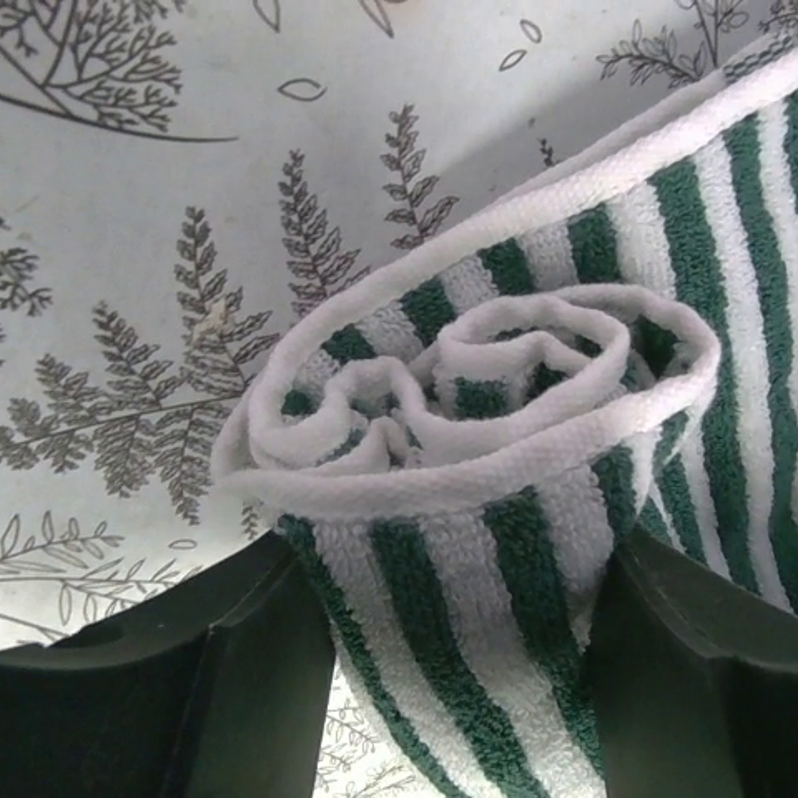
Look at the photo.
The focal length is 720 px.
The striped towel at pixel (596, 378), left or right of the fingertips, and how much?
right by 0.8 in

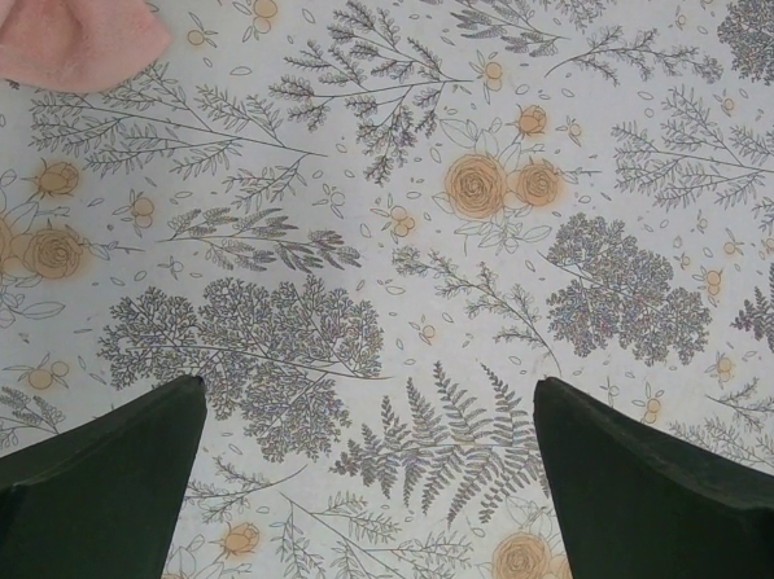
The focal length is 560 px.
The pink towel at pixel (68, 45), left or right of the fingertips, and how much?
left by 6.2 in

